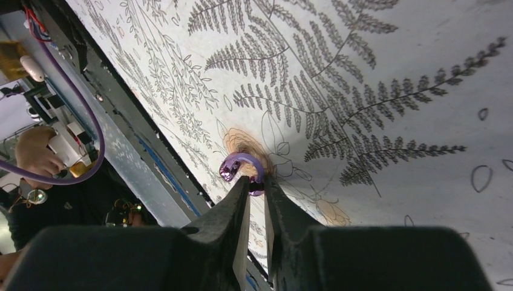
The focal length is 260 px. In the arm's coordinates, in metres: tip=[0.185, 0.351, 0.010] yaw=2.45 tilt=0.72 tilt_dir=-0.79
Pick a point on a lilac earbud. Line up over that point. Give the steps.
Lilac earbud: at (230, 166)
Spot straight below the gripper: (265, 173)
Offset right in the image ≈ -0.020 m
Offset up in the image ≈ -0.001 m
Image right, in the arm's axes = (cos(yaw), sin(yaw)) = (cos(2.45), sin(2.45)) = (-0.770, 0.638)
Image up, in the arm's axes = (-sin(yaw), cos(yaw)) = (-0.638, -0.770)
Move = offset right × image right + offset up × image up = -0.020 × (-0.770, 0.638) + (-0.001) × (-0.638, -0.770) = (0.016, -0.012) m
Goal = tip + move = (0.185, 0.351) + (0.016, -0.012) = (0.201, 0.339) m
Length of the move = √(0.016² + (-0.012)²) = 0.02000 m
Lined up to begin with (within 0.02 m)? 0.02000 ≥ 0.02, so no
